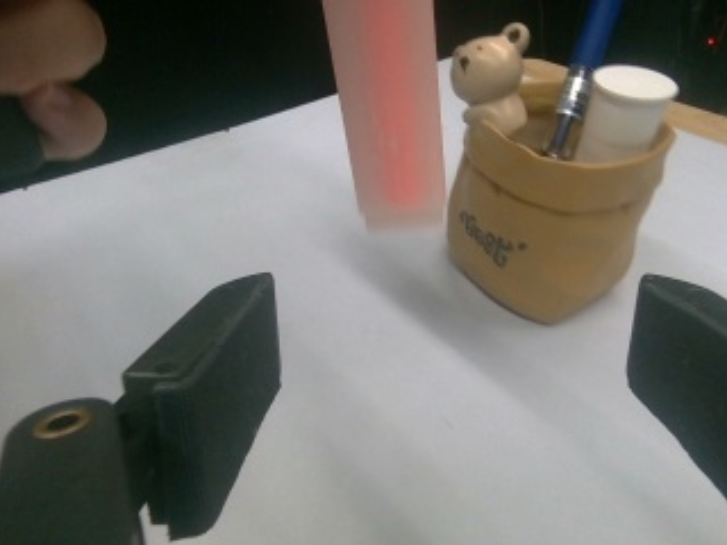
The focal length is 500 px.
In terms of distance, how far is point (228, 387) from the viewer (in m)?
0.074

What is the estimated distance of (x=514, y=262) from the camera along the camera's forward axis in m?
0.194

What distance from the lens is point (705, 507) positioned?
147mm

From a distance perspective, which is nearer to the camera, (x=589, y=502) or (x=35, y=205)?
(x=589, y=502)

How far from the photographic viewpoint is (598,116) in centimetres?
16.4

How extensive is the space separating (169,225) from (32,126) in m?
0.138

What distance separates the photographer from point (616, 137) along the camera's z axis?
16.4cm

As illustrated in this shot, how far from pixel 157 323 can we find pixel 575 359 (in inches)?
7.03

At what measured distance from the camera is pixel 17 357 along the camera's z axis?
213 mm

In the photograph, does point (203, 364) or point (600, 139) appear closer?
point (203, 364)

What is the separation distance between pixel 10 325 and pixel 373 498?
179 millimetres

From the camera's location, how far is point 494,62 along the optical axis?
0.173 meters

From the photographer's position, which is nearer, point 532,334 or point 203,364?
point 203,364

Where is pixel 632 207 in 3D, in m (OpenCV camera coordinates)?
(0.100, -0.024, 0.176)

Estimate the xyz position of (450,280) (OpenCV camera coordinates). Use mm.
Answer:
(42, 4, 234)

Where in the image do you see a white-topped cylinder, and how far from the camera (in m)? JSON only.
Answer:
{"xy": [625, 107], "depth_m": 0.157}

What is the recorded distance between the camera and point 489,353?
0.200 metres

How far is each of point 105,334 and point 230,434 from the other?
17.0cm
